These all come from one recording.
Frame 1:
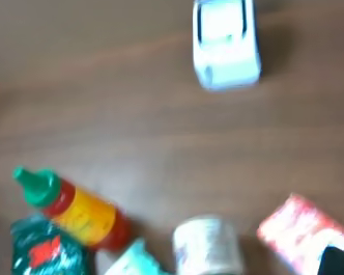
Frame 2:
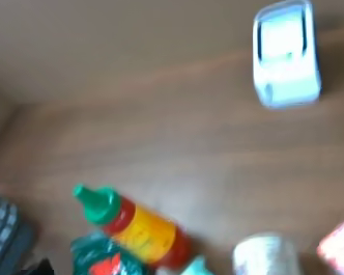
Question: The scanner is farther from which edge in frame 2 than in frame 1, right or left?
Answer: left

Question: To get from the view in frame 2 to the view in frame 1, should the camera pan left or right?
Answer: right

